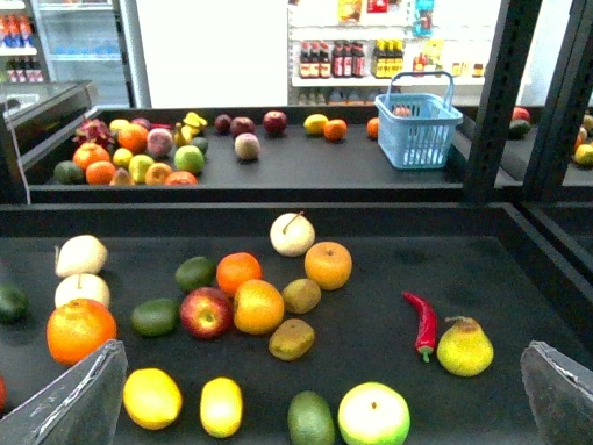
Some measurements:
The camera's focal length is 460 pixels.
The avocado is fixed in place; which horizontal direction should the oblong yellow lemon be shifted to reach it?
Right
The pear wider than 10 cm?
Nope
Is the width of the oblong yellow lemon under 2.5 cm?
Nope
